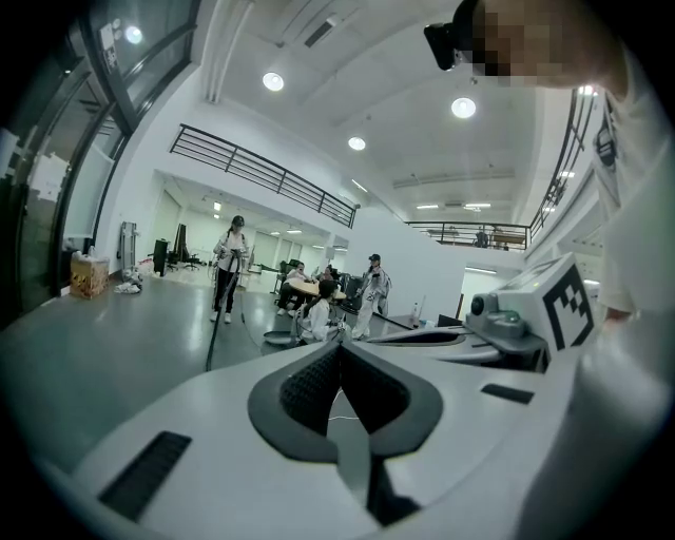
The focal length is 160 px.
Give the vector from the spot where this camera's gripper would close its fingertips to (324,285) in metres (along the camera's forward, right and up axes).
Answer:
(1.935, -0.201, -0.196)

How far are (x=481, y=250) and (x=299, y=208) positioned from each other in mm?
6507

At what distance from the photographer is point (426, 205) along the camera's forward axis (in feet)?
27.29

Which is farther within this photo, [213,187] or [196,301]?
[213,187]

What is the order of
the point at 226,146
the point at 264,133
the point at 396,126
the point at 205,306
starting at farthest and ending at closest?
the point at 396,126 > the point at 264,133 > the point at 226,146 > the point at 205,306

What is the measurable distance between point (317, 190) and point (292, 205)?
51.18 inches

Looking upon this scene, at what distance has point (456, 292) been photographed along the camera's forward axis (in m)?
3.49

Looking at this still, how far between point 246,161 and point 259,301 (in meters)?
3.67

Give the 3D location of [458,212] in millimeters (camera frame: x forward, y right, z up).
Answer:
(7825, 6984, 3153)

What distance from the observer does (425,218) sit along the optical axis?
8853mm

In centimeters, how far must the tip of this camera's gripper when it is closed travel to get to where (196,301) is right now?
348.0

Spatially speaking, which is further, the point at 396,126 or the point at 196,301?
the point at 396,126

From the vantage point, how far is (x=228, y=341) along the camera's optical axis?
159.8 centimetres

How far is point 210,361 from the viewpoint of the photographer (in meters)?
1.12

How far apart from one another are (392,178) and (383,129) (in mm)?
3005

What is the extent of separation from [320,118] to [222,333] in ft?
21.35

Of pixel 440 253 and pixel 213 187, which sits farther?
pixel 440 253

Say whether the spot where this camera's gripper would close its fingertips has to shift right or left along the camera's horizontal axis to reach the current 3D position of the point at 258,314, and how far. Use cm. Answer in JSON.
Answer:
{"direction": "left", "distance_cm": 150.8}

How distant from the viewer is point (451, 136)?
385.9 cm

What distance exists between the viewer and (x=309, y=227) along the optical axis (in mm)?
5434

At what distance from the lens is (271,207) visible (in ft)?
13.42

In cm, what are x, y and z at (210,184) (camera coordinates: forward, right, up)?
(289.2, -302.5, 193.3)

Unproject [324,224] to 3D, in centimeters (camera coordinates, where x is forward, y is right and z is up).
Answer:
(543.9, -52.0, 147.1)

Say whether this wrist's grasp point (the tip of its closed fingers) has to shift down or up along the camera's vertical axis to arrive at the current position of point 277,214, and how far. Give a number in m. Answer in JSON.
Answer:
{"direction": "up", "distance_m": 1.612}

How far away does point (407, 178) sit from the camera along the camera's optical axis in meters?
6.87

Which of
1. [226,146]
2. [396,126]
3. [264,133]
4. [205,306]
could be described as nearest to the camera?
[205,306]

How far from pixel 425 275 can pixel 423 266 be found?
0.892 feet
